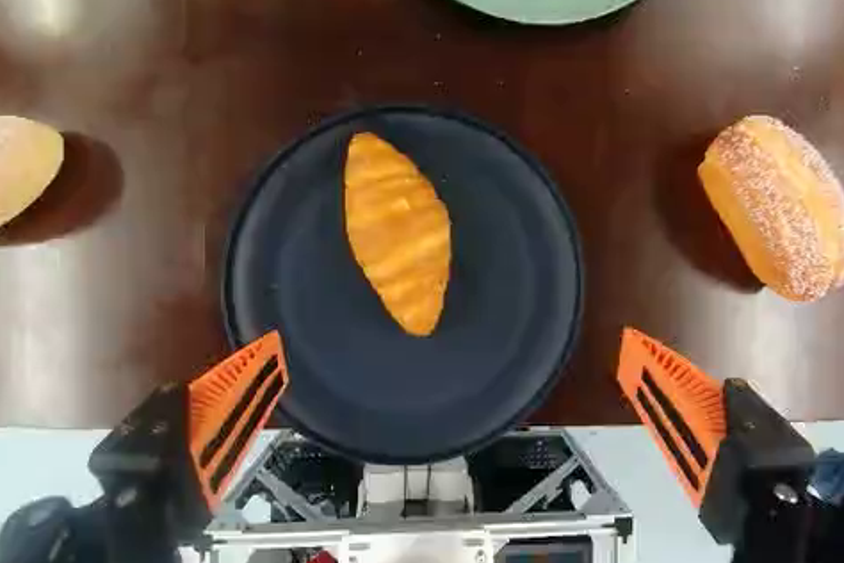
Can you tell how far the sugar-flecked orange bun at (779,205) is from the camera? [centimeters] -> around 27.8 cm
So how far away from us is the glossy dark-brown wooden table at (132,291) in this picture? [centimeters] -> around 31.7 cm
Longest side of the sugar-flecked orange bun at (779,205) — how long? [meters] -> around 0.134 m
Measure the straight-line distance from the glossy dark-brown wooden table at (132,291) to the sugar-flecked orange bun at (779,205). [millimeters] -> around 459 mm
